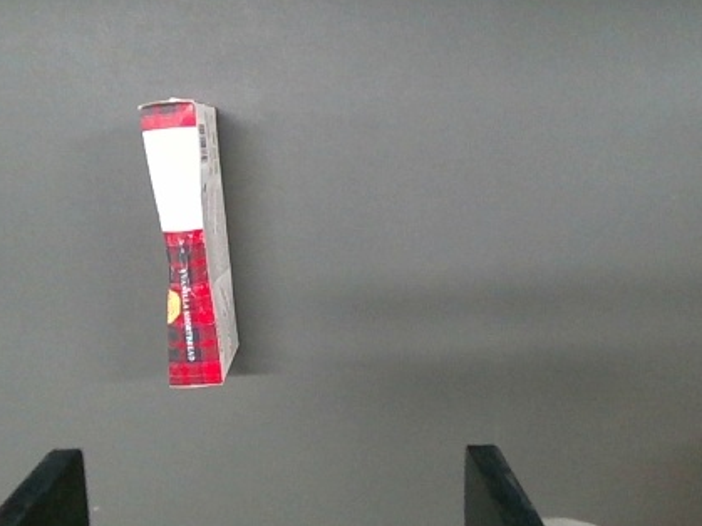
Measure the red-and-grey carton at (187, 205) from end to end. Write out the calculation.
Physical span ≈ 21.9 cm
Opposite edges: (176, 99), (207, 385)
Span in the image = sqrt((207 - 176)^2 + (385 - 99)^2) = 288 px
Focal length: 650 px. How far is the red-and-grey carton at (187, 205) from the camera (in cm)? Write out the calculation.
Distance from the camera = focal length * physical span / span in the image = 650 * 21.9 / 288 = 49.4 cm
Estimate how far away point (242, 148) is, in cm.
51.9
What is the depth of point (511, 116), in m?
0.514
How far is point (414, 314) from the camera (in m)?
0.545
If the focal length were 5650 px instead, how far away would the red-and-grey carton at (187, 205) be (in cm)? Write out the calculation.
Distance from the camera = focal length * physical span / span in the image = 5650 * 21.9 / 288 = 429.6 cm
